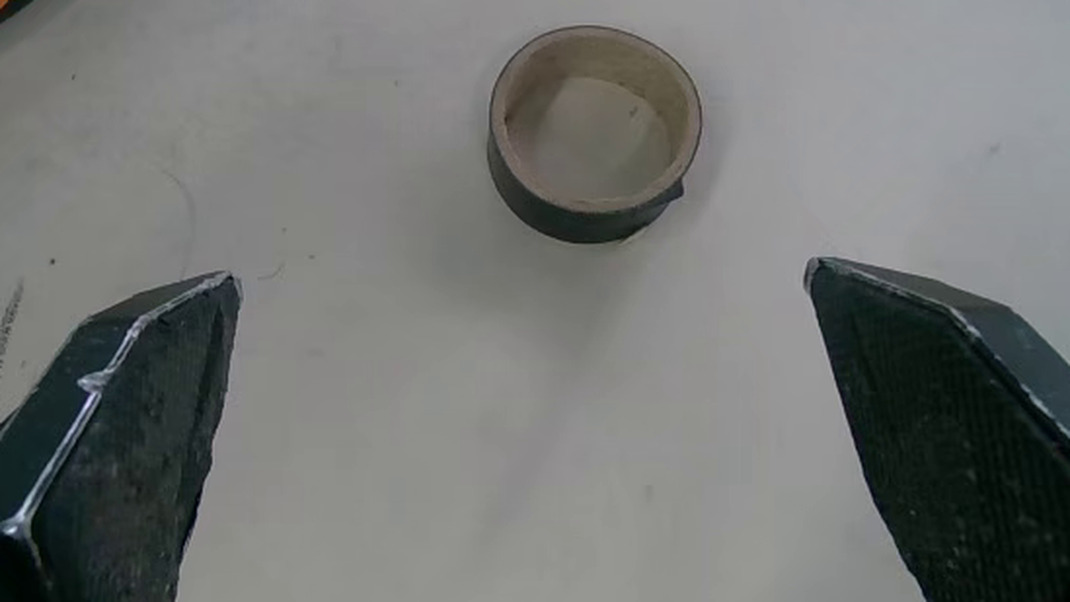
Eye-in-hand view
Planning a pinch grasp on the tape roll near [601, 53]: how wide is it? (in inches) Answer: about 1.8 in
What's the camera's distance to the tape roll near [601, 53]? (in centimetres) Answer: about 18.6 cm
